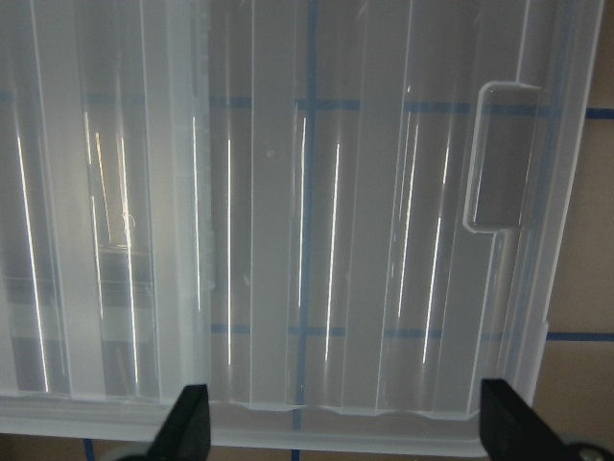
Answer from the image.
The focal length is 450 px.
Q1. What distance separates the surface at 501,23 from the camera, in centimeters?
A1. 41.2 cm

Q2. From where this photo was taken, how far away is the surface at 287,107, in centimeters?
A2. 42.9 cm

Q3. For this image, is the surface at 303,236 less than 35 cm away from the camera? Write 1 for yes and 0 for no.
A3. 0

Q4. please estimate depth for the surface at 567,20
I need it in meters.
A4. 0.411 m

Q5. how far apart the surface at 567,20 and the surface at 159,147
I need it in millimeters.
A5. 402 mm

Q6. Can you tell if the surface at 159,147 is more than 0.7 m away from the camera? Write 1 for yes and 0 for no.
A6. 0

